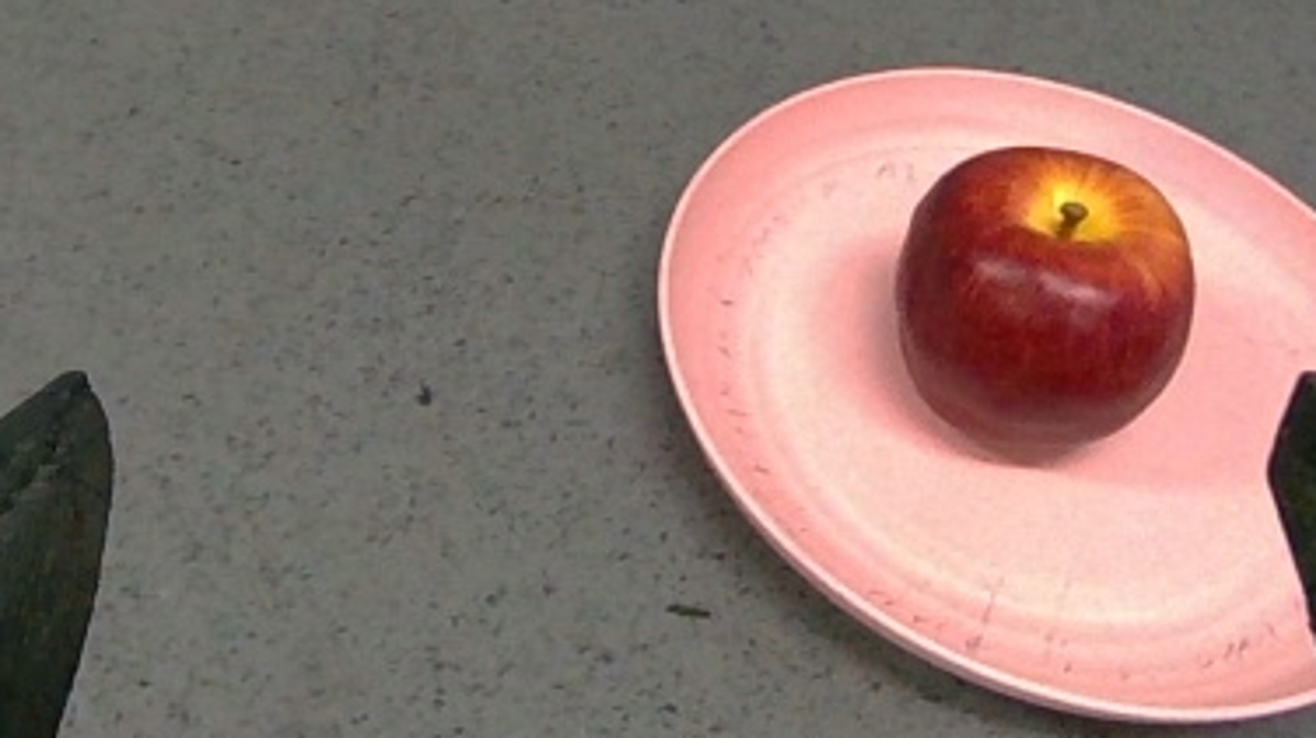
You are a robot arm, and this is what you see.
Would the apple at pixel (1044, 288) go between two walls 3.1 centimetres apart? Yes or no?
No

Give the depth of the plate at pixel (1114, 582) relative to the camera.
37.1 centimetres.

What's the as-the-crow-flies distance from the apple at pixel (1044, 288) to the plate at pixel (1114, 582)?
About 8.6 centimetres, straight-line.

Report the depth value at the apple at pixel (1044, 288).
Looks like 35.2 centimetres.

